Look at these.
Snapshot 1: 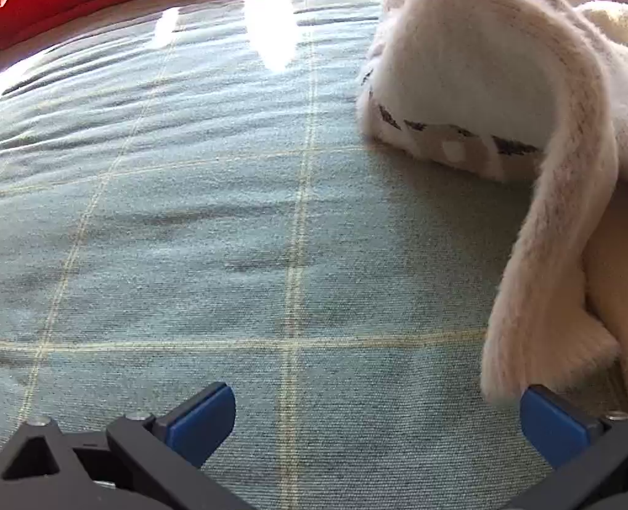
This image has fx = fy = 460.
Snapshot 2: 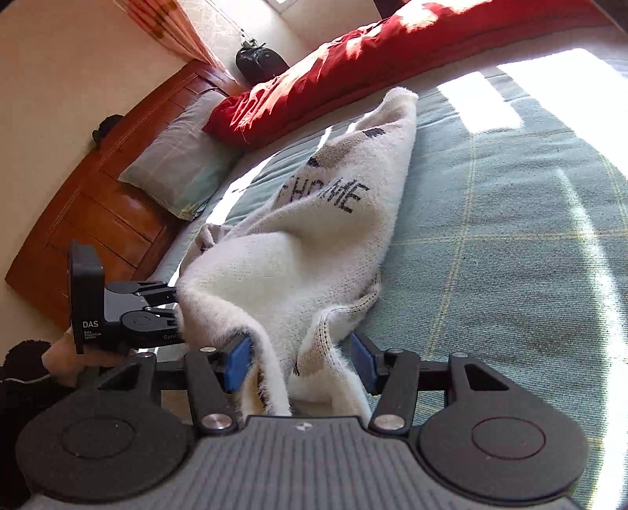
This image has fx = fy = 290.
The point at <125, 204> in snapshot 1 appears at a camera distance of 30.2 cm.
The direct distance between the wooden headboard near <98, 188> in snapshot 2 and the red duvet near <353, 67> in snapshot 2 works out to 104.1 cm.
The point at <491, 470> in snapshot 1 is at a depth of 16.5 cm.
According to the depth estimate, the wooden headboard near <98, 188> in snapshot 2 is 94.6 cm from the camera.
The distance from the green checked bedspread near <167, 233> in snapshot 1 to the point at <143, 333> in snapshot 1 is 7.4 cm.
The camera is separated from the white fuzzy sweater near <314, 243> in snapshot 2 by 27.9 cm.
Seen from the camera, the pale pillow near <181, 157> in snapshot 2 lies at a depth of 104.2 cm.
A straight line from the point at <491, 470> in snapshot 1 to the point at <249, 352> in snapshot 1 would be 12.5 cm long.
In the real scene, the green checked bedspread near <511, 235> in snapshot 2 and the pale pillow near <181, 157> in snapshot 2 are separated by 115.6 cm, point to point.
